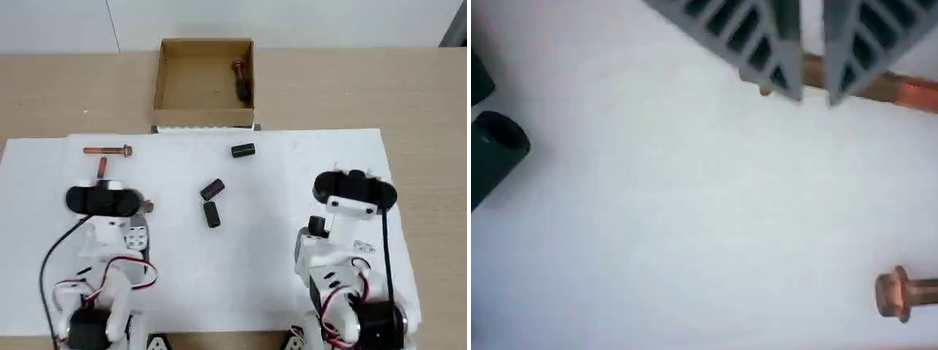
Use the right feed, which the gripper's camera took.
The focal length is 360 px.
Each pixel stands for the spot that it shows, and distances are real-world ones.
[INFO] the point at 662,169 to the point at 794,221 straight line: 9.0 centimetres
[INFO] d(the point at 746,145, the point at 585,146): 10.5 centimetres
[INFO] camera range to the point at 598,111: 23.6 centimetres
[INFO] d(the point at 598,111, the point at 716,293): 13.9 centimetres
